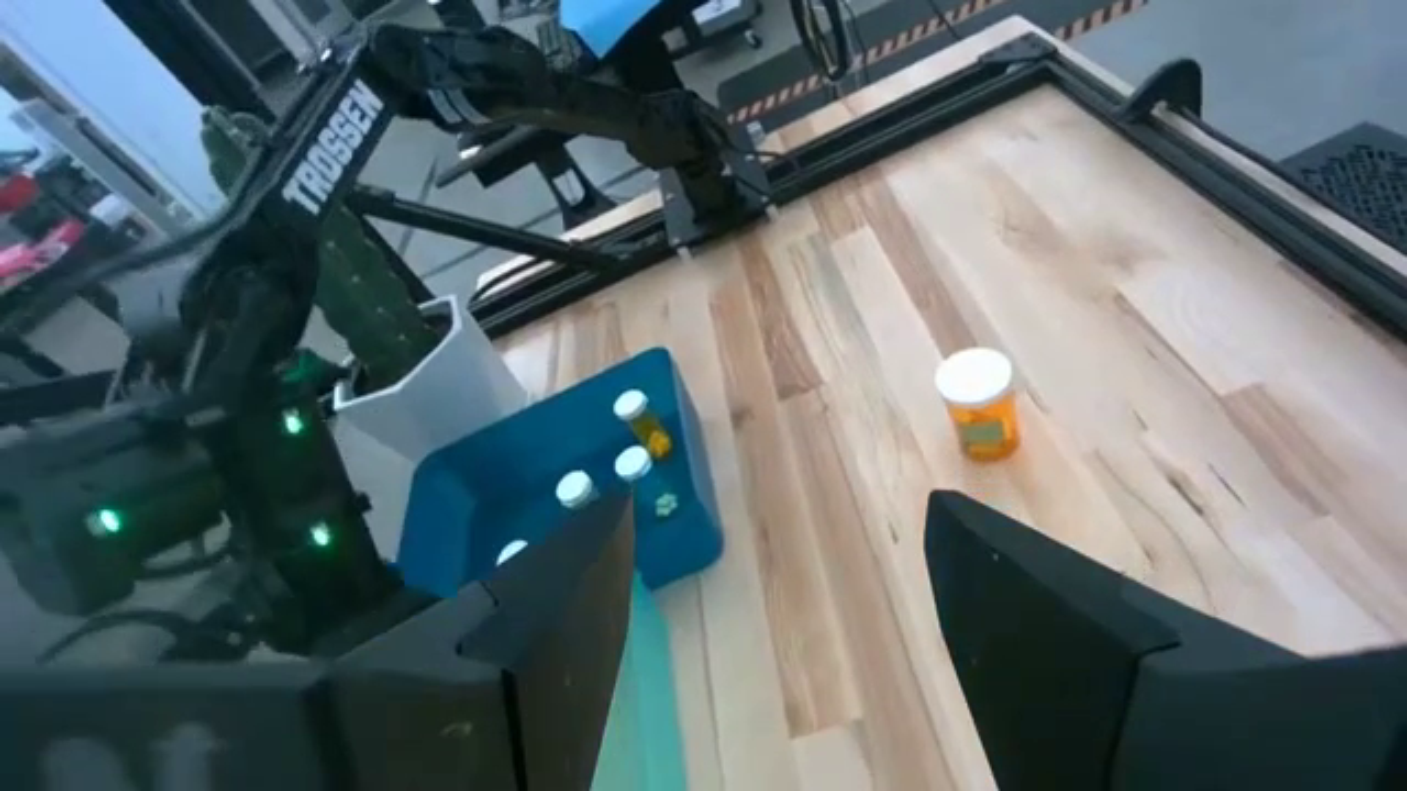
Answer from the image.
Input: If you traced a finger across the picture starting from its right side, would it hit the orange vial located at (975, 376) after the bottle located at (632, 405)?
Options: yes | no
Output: no
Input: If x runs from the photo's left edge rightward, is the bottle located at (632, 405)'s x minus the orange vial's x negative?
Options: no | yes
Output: yes
